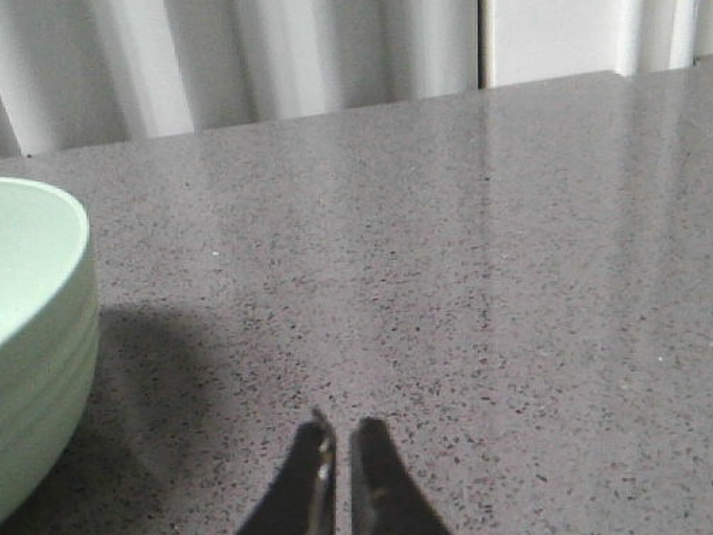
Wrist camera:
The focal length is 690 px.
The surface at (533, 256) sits 15.0 inches from the camera.
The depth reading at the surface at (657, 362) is 11.7 inches.
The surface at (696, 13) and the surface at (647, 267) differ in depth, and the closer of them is the surface at (647, 267).
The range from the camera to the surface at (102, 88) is 25.6 inches.
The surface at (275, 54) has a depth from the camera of 25.4 inches.
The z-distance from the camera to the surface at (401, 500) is 3.4 inches.
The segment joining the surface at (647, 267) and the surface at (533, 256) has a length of 2.2 inches.
